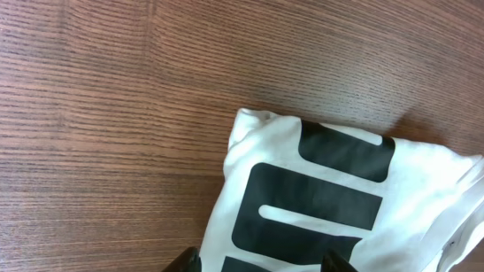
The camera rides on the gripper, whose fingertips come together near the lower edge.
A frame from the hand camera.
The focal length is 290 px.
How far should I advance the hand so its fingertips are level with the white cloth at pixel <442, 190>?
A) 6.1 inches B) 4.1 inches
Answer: B) 4.1 inches
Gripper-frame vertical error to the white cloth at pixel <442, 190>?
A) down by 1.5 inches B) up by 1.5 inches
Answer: A) down by 1.5 inches
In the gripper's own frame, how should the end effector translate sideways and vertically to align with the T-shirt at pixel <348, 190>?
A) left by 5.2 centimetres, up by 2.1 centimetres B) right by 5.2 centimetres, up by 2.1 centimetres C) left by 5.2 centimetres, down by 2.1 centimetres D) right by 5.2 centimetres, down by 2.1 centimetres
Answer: D) right by 5.2 centimetres, down by 2.1 centimetres
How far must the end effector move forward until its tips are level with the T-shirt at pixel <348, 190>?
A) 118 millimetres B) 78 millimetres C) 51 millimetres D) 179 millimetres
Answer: B) 78 millimetres
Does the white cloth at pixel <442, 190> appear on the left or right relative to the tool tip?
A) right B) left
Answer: A) right
